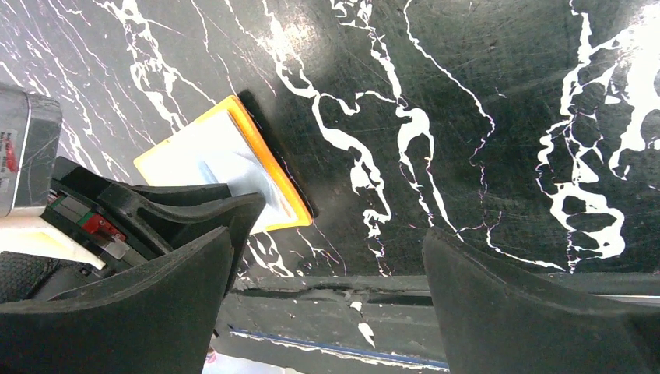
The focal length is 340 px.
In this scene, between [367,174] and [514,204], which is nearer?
[514,204]

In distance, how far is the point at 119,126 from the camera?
1.046 ft

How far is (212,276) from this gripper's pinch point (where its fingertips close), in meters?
0.05

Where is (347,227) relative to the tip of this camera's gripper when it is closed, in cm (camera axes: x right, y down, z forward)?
(1.4, 0.7, 8.7)

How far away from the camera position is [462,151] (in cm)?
16.7

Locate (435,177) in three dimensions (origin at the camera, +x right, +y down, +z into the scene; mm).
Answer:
(56, -7, 181)

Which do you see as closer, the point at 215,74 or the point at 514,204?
the point at 514,204

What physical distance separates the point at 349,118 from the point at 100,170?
34.9 centimetres

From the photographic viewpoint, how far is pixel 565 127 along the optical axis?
0.14 metres

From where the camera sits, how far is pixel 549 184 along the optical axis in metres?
0.15

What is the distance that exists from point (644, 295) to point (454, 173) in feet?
0.34

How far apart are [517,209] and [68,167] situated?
0.733 feet

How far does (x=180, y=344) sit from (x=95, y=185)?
11.4 cm

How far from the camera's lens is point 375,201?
0.694ft

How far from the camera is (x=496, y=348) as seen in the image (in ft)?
0.27

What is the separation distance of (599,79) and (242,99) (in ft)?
0.61

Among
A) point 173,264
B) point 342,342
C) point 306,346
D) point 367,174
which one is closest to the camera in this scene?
point 173,264

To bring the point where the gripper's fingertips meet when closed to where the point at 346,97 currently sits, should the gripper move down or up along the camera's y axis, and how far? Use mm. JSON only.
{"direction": "up", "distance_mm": 69}

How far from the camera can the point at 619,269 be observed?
158mm

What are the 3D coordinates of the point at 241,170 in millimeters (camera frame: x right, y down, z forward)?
(-65, -15, 247)

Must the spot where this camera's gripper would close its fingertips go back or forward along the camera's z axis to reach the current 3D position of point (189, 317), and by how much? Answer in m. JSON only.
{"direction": "back", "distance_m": 0.046}

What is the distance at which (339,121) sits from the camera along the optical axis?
0.636ft

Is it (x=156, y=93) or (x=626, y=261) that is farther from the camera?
(x=156, y=93)

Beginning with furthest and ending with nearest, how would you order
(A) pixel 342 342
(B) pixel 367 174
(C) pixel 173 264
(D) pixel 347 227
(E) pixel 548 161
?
1. (A) pixel 342 342
2. (D) pixel 347 227
3. (B) pixel 367 174
4. (E) pixel 548 161
5. (C) pixel 173 264

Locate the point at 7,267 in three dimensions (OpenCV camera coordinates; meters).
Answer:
(-0.141, 0.034, 0.146)

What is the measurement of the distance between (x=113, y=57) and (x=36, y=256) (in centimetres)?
18.5

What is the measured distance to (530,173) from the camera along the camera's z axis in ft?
0.51
